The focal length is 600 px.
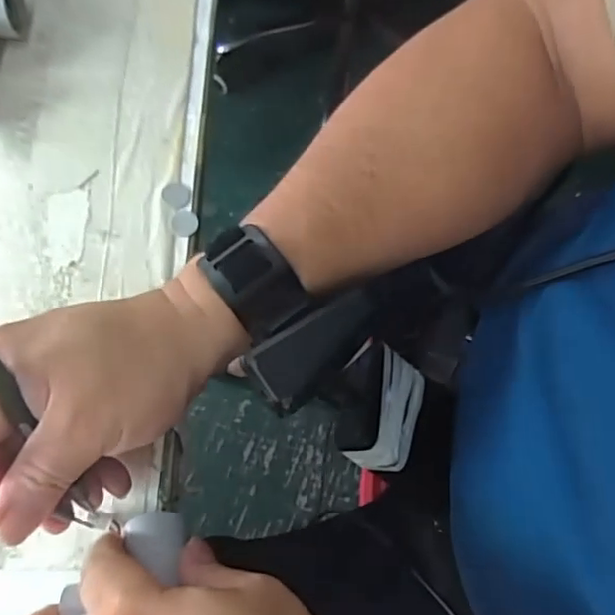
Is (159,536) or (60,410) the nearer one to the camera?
(60,410)

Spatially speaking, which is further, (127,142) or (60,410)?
(127,142)

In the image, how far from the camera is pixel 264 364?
0.276 metres

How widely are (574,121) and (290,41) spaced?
1.106 metres

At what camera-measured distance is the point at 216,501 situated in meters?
1.029

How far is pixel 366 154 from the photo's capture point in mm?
286

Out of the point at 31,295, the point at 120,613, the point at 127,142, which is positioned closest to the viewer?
the point at 120,613

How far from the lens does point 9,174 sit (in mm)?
407

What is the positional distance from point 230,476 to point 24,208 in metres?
0.747

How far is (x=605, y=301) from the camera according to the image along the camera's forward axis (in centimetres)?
24.8

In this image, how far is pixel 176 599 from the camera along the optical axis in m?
0.225

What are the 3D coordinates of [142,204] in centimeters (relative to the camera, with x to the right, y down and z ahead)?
(-10.5, -6.6, 39.7)

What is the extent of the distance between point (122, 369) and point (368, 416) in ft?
0.477

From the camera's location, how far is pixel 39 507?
0.266 meters

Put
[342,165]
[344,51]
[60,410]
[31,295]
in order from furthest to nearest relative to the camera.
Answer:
[344,51], [31,295], [342,165], [60,410]

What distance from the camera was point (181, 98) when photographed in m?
0.429

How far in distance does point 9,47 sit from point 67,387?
0.994 feet

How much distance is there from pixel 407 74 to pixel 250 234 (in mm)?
109

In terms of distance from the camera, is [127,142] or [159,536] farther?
[127,142]

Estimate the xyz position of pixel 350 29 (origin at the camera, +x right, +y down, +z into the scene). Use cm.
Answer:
(9.2, -58.0, 127.7)

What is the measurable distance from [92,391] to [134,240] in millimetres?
149

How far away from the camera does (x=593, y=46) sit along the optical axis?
0.275m

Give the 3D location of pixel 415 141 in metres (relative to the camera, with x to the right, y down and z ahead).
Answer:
(0.051, -0.078, 0.283)
